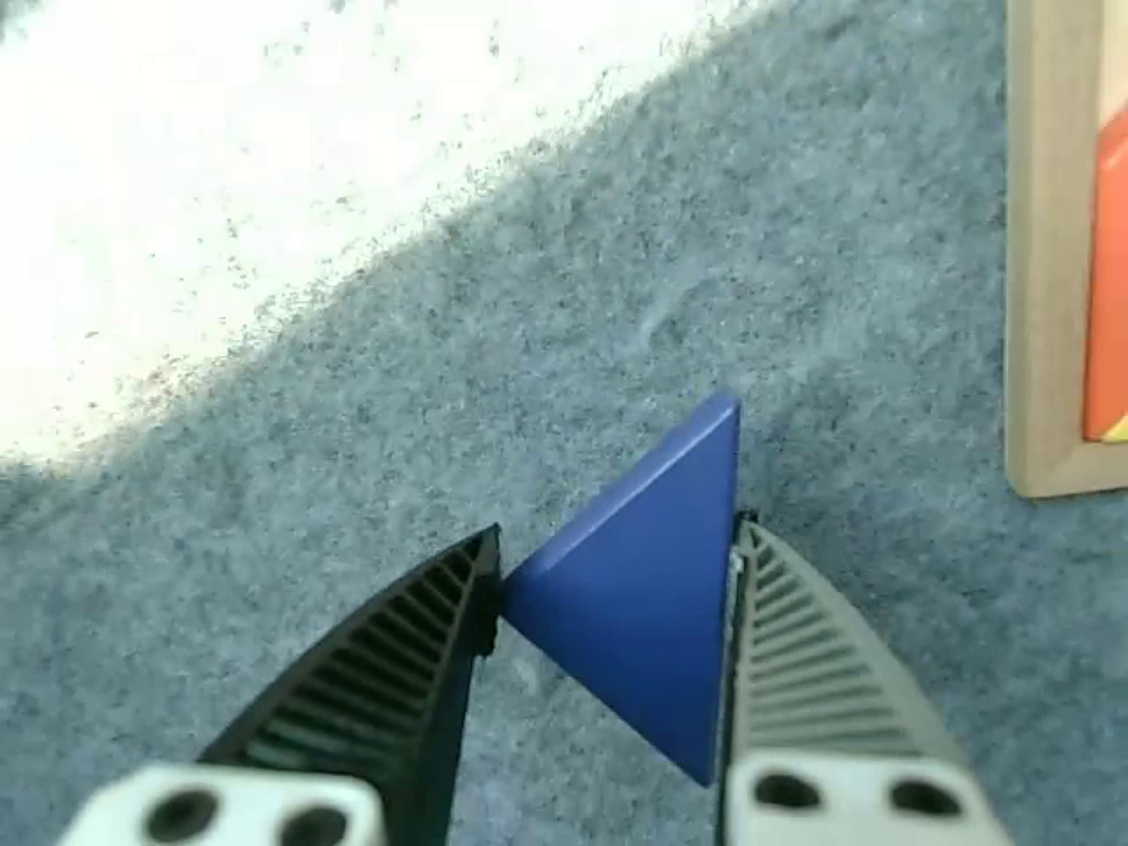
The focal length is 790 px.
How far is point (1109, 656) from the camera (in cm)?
16.8
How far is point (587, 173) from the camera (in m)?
0.138
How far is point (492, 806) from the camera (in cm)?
19.1
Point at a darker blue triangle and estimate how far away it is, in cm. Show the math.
Position in the image: (645, 591)
Opposite edges: (510, 575), (725, 591)
Span in the image = sqrt((725 - 510)^2 + (591 - 575)^2) = 216 px
Real span ≈ 3.4 cm
Depth = focal length * real span / span in the image = 790 * 3.4 / 216 = 12.4 cm
